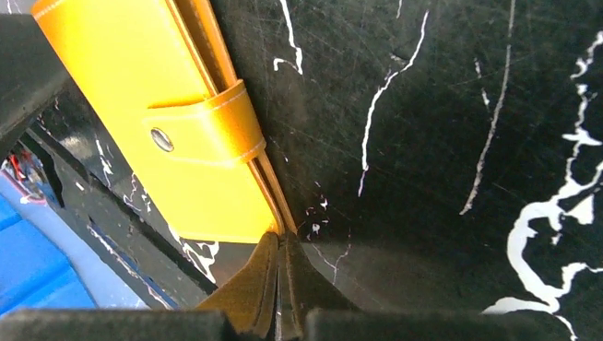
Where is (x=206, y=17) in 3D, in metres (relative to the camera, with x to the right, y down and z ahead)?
(-0.027, -0.043, 0.113)

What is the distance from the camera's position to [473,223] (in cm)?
9.9

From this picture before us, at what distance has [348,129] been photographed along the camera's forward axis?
0.109 meters

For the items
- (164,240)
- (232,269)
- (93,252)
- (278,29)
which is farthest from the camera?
(93,252)

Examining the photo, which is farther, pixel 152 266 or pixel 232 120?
pixel 152 266

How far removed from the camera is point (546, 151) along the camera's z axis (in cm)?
8.0

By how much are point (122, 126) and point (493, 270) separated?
13.0 centimetres

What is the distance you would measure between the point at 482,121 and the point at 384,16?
0.030 m

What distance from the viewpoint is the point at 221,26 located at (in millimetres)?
119

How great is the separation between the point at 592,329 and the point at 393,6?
3.39 inches

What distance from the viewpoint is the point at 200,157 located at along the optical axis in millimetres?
130

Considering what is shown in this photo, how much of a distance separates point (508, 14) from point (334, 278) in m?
0.105

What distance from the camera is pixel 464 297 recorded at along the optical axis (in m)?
0.113

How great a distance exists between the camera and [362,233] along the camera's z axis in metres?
0.126

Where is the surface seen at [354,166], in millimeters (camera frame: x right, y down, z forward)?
(15, -1, 114)

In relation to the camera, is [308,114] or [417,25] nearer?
[417,25]

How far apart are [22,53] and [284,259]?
137mm

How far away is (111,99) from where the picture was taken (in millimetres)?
140

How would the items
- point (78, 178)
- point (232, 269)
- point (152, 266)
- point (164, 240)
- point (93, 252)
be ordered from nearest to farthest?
point (232, 269) → point (164, 240) → point (152, 266) → point (78, 178) → point (93, 252)

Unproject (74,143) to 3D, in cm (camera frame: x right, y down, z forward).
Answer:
(-15.4, -1.8, 26.3)

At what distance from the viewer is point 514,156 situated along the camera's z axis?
85mm

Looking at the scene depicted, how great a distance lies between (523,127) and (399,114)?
0.026m

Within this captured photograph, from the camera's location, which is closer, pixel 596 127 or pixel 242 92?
pixel 596 127
